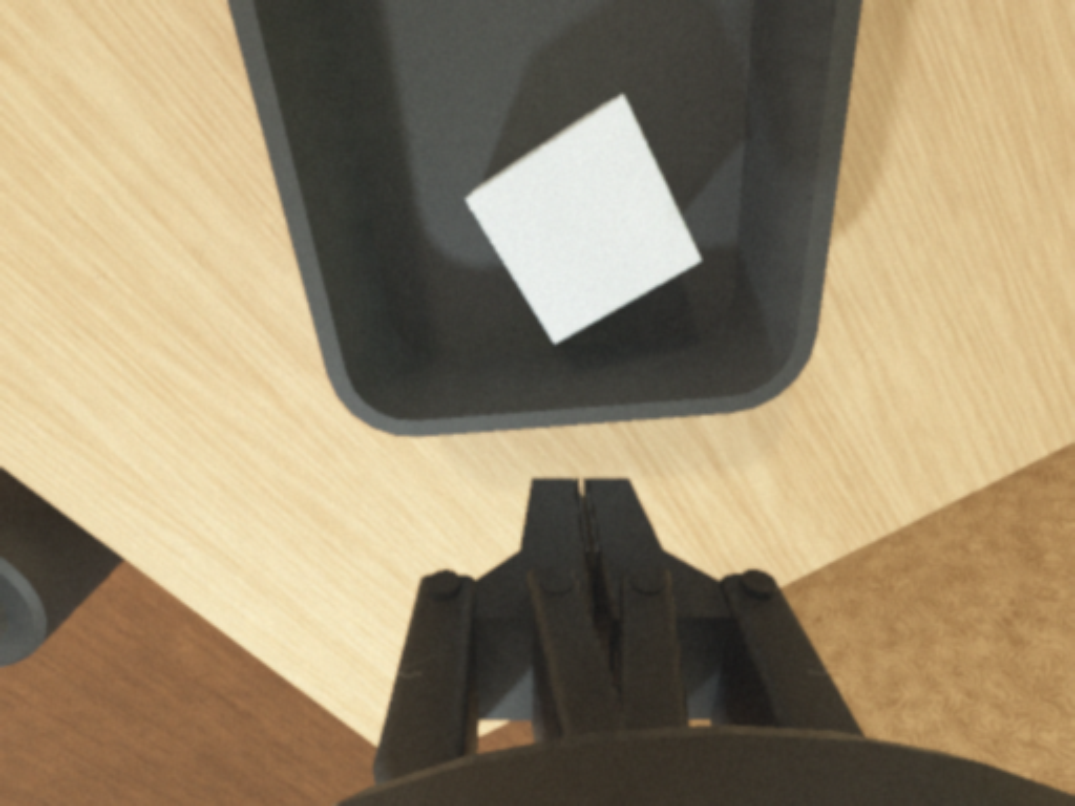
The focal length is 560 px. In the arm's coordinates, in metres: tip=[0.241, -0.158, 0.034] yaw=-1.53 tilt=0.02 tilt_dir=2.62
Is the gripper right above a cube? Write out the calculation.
Cube: pixel (584, 221)
Spot straight below the gripper: (557, 330)
Gap right in the picture ≈ 0.004 m
Gap up in the picture ≈ 0.047 m
Picture right, in the arm's axes = (cos(yaw), sin(yaw)) = (cos(-1.53), sin(-1.53)) = (0.041, -0.999)
Picture up, in the arm's axes = (-sin(yaw), cos(yaw)) = (0.999, 0.041)
Move = gap right * picture right + gap up * picture up = 0.004 * (0.041, -0.999) + 0.047 * (0.999, 0.041) = (0.047, -0.002) m
Goal = tip + move = (0.241, -0.158) + (0.047, -0.002) = (0.288, -0.160) m
Length of the move = sqrt(0.047^2 + (-0.002)^2) = 0.047 m
Lined up (within 0.02 m)? 0.047 >= 0.02, so no
